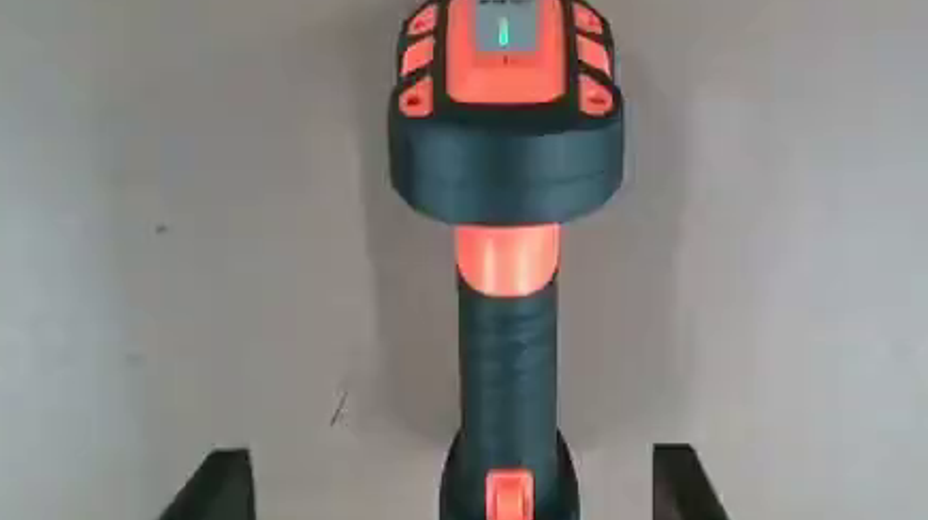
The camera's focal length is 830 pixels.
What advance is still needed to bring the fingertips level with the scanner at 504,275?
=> Estimated 0.086 meters.
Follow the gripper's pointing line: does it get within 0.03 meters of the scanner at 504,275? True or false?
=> True.
